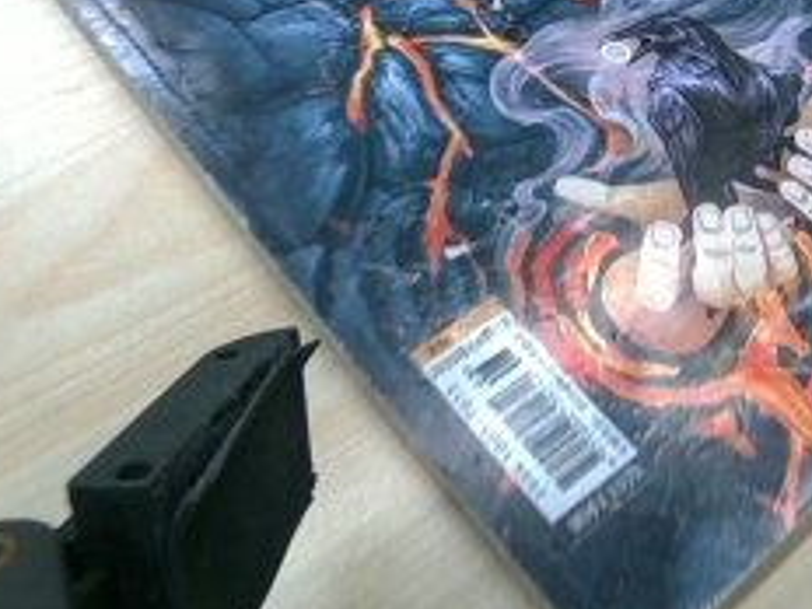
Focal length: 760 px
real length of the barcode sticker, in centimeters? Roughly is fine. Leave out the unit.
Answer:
4
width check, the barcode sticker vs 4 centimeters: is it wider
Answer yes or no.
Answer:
No
